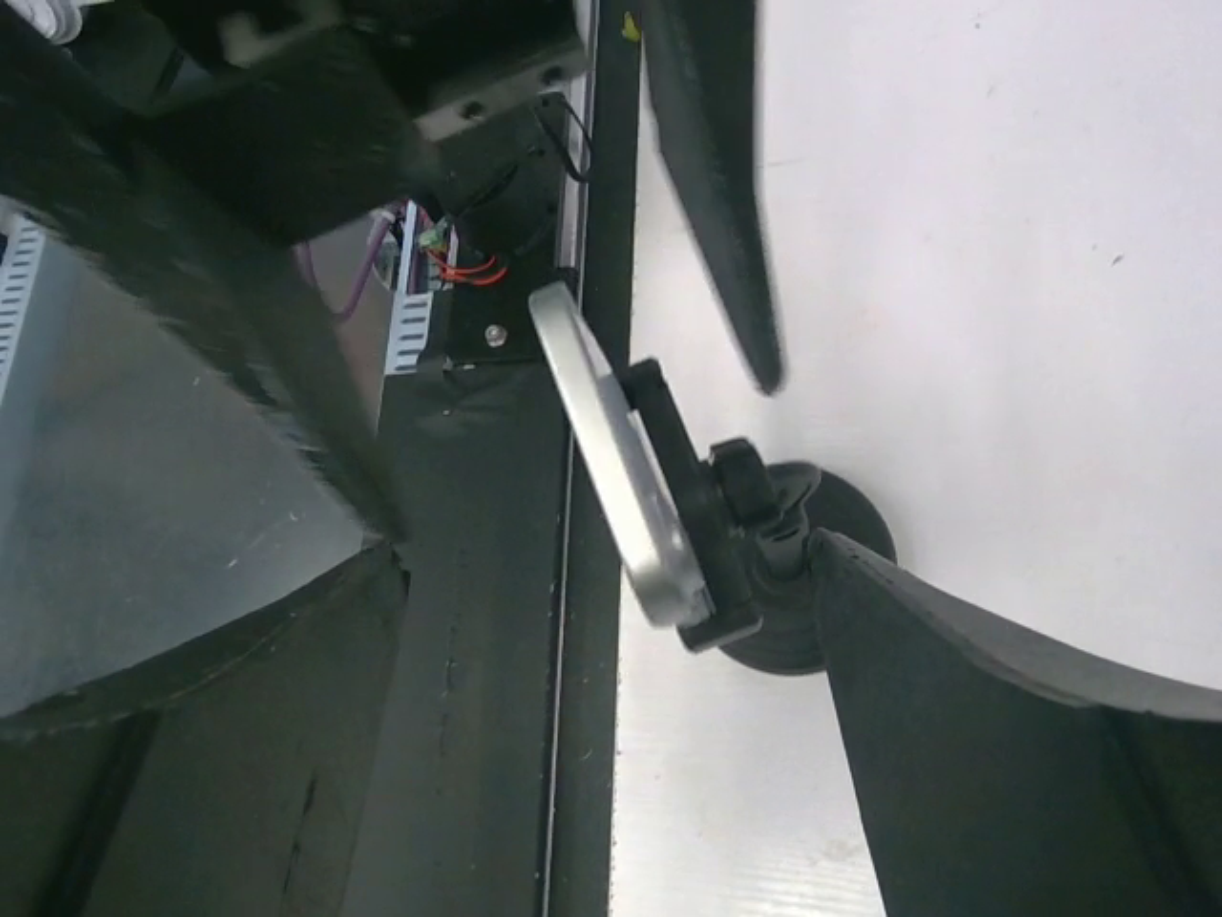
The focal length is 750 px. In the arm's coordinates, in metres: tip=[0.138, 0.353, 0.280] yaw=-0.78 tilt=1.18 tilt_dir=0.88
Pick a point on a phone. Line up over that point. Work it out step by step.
Phone: pixel (611, 459)
Spot straight below the gripper: (723, 638)
Offset right in the image ≈ 0.006 m (measured in the arm's xy plane; from this camera angle, the point appears left of the landing spot)
Offset up in the image ≈ 0.014 m
Image right, in the arm's axes = (cos(yaw), sin(yaw)) = (cos(-0.78), sin(-0.78)) = (0.711, -0.703)
Image up, in the arm's axes = (-sin(yaw), cos(yaw)) = (0.703, 0.711)
Move = offset right × image right + offset up × image up = 0.006 × (0.711, -0.703) + 0.014 × (0.703, 0.711) = (0.014, 0.006) m
Target = tip + move = (0.138, 0.353) + (0.014, 0.006) = (0.152, 0.359) m
Distance to move = √(0.014² + 0.006²) = 0.015 m
Lined up before moving (within 0.02 m)? 0.015 < 0.02, so yes
